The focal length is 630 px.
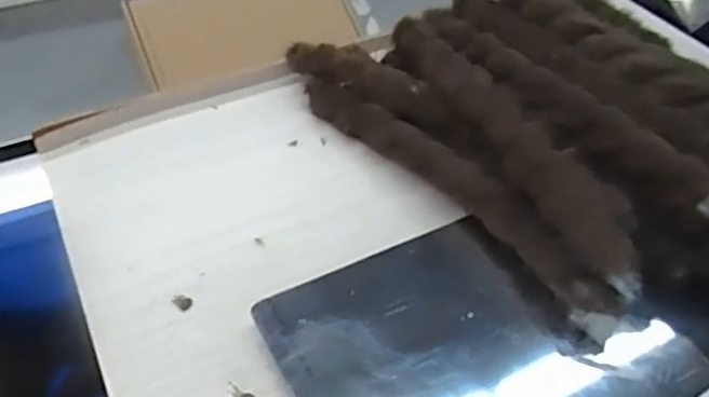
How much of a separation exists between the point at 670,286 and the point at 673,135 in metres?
0.13

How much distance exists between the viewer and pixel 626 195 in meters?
0.54

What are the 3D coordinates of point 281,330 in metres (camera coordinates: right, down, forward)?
(-0.057, 0.103, 0.492)

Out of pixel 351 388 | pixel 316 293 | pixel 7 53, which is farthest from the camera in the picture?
pixel 7 53

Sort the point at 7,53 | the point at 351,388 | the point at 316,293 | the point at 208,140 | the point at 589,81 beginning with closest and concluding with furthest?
the point at 351,388
the point at 316,293
the point at 589,81
the point at 208,140
the point at 7,53

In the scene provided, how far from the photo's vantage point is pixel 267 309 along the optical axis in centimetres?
50.5

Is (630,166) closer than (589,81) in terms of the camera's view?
Yes

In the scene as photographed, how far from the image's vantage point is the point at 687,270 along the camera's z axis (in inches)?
20.31

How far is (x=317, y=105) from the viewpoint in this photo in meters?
0.70

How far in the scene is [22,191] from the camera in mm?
860

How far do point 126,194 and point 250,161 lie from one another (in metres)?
0.12

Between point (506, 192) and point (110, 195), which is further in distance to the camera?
point (110, 195)

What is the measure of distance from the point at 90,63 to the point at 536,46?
675mm

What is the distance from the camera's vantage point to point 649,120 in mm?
553

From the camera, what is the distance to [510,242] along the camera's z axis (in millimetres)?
541

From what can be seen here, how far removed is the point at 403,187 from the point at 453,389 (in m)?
0.23

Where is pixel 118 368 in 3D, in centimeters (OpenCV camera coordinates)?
(-18.2, 13.1, 49.0)

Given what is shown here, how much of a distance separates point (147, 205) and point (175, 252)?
0.07 metres

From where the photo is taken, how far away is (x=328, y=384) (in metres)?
0.47

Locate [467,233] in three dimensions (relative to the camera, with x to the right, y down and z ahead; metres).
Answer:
(0.103, 0.032, 0.578)

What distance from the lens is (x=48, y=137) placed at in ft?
2.14

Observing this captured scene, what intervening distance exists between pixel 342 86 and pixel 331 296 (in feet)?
0.86
